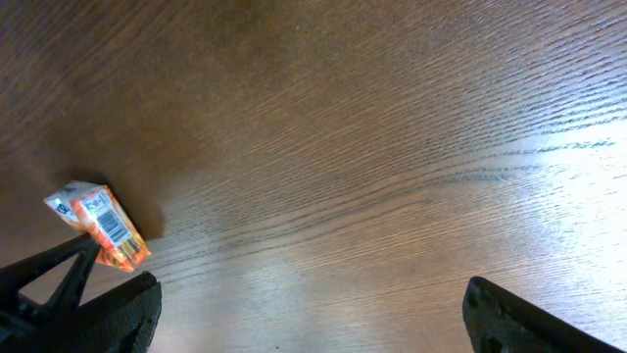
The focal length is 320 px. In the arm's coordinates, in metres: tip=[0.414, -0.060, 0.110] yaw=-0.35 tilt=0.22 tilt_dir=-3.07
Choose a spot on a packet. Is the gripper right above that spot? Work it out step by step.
Packet: pixel (85, 205)
Spot straight below the gripper: (350, 140)
Offset right in the image ≈ -0.198 m
Offset up in the image ≈ -0.063 m
Image right, in the arm's axes = (cos(yaw), sin(yaw)) = (cos(-0.35), sin(-0.35)) = (0.939, -0.343)
Image up, in the arm's axes = (-sin(yaw), cos(yaw)) = (0.343, 0.939)
Move = offset right · image right + offset up · image up = -0.198 · (0.939, -0.343) + (-0.063) · (0.343, 0.939) = (-0.208, 0.009) m
New position = tip + move = (0.414, -0.060) + (-0.208, 0.009) = (0.206, -0.051) m
Distance to move = √((-0.208)² + 0.009²) = 0.208 m
Lined up (within 0.02 m)? 0.208 ≥ 0.02, so no
